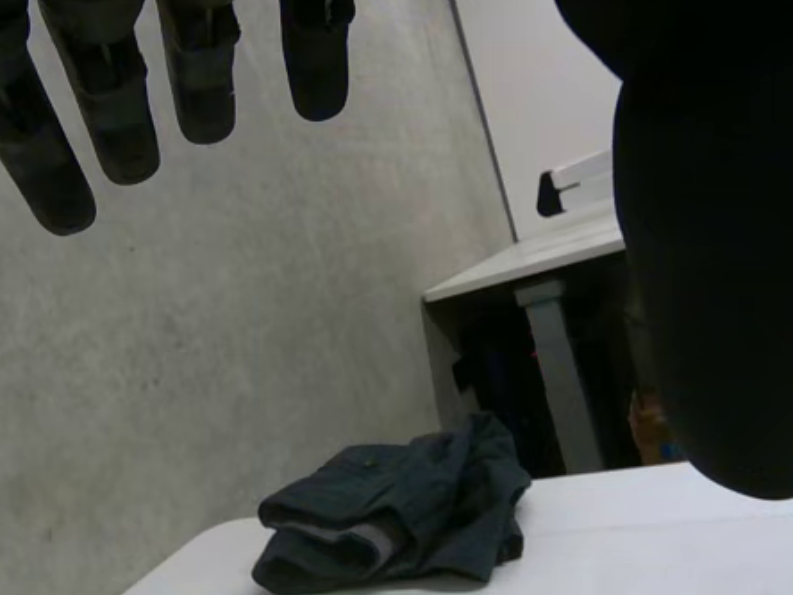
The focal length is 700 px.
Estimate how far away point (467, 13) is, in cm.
241.5
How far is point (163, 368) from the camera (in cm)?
94.4
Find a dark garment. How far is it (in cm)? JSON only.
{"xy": [392, 513], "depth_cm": 59.6}
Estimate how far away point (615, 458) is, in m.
1.773
